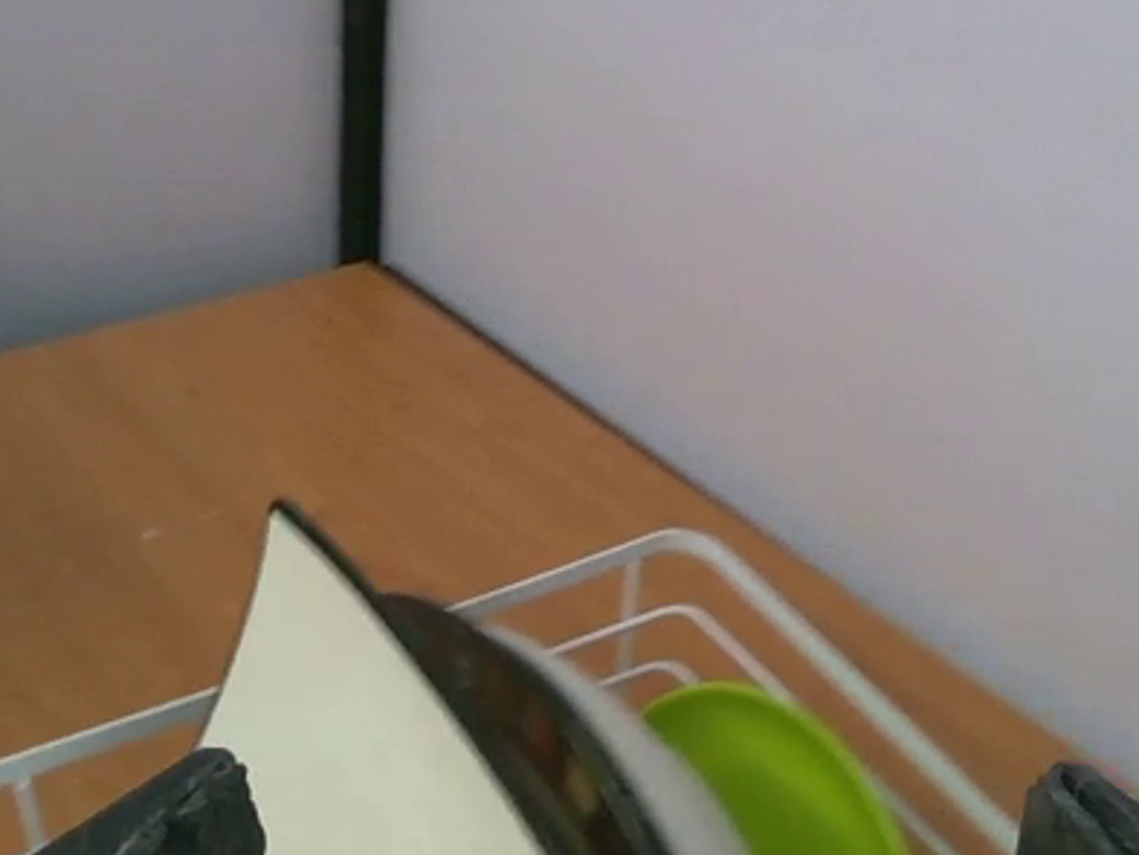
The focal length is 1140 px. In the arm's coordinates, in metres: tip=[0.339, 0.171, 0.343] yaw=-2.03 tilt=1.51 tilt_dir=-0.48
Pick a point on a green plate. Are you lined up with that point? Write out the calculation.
Green plate: at (812, 821)
Going straight down, the gripper lands: below the image
Gap right in the image ≈ 0.094 m
Gap up in the image ≈ 0.177 m
Image right, in the arm's axes = (cos(yaw), sin(yaw)) = (cos(-2.03), sin(-2.03)) = (-0.443, -0.896)
Image up, in the arm's axes = (-sin(yaw), cos(yaw)) = (0.896, -0.443)
Move = gap right × image right + gap up × image up = 0.094 × (-0.443, -0.896) + 0.177 × (0.896, -0.443) = (0.117, -0.163) m
Target = tip + move = (0.339, 0.171) + (0.117, -0.163) = (0.456, 0.008) m
Length of the move = √(0.117² + (-0.163)²) = 0.201 m
Lined up (within 0.02 m)? 0.201 ≥ 0.02, so no
